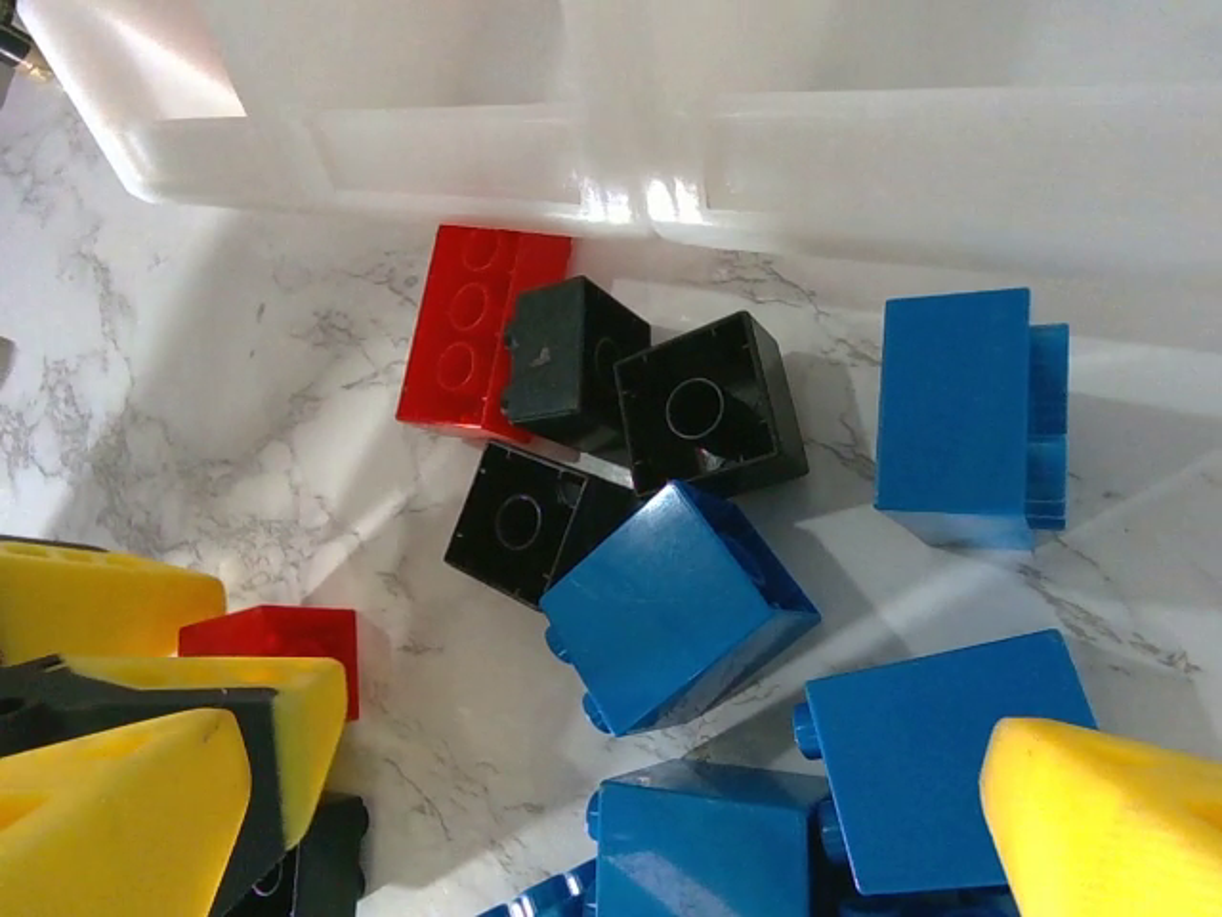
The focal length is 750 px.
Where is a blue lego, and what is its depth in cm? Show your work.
Pixel: (974, 419)
Edge pixels: (880, 413), (1065, 420)
Span in the image = sqrt((1065 - 880)^2 + (420 - 413)^2) = 185 px
Physical span ≈ 2.5 cm
Depth = focal length * physical span / span in the image = 750 * 2.5 / 185 = 10.1 cm
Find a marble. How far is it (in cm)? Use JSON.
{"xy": [201, 373], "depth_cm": 29.4}
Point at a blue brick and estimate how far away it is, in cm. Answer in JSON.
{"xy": [697, 839], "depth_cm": 12.5}
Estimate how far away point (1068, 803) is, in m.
0.08
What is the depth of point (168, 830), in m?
0.08
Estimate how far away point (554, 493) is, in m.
0.17
